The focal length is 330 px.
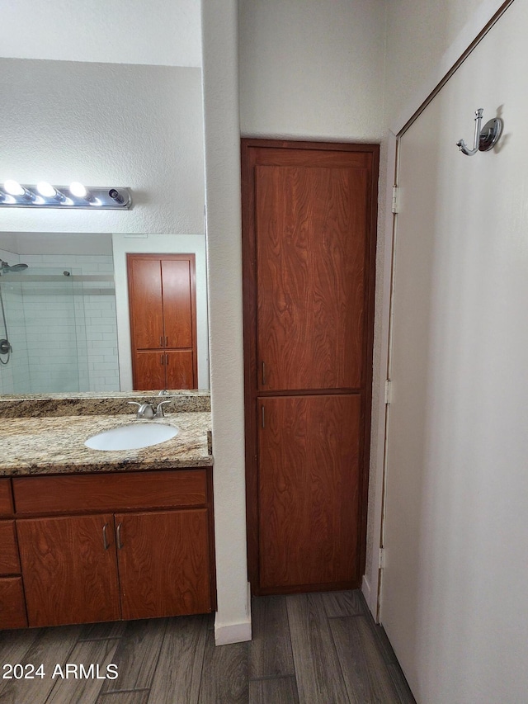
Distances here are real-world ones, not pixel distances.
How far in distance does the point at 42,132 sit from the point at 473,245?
2040 mm

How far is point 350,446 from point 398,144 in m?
1.35

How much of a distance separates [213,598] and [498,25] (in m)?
2.17

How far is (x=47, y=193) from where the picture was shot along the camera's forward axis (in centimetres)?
164

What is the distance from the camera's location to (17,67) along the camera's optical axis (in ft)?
5.33

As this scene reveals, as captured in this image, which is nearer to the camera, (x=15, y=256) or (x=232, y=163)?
(x=232, y=163)

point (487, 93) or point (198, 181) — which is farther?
point (198, 181)

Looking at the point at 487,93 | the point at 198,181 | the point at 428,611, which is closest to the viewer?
the point at 487,93

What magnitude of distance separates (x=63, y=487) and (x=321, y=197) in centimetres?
166

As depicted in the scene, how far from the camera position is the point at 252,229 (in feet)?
4.87

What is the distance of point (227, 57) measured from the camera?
46.5 inches

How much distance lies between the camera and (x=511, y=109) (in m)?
0.77

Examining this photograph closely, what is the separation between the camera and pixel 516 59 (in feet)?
2.46

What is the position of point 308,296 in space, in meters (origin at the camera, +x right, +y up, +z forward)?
(0.21, 0.26, 1.54)

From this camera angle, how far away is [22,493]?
1347 millimetres

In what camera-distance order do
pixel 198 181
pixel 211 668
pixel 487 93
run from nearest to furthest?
1. pixel 487 93
2. pixel 211 668
3. pixel 198 181

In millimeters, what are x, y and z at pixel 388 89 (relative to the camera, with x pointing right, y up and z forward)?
(529, 1118, 1409)

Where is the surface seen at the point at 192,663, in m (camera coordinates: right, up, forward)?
(-0.30, -1.30, 1.38)

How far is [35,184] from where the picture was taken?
171cm

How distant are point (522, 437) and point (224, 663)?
1477 mm

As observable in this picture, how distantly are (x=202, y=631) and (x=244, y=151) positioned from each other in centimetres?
217

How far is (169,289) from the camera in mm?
1816

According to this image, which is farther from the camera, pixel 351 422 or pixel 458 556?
pixel 351 422
